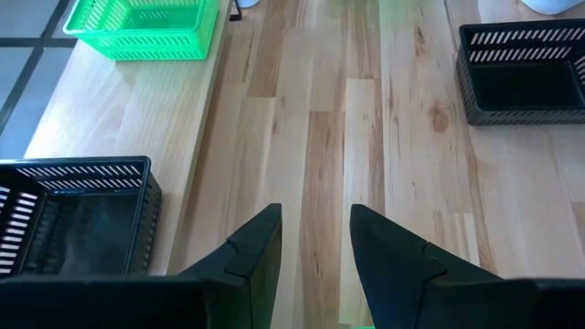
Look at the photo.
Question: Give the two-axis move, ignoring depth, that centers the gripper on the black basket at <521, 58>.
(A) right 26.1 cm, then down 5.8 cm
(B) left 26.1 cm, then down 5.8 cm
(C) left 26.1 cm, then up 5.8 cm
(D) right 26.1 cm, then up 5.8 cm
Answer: D

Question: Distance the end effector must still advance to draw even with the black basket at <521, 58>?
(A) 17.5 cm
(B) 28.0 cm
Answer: B

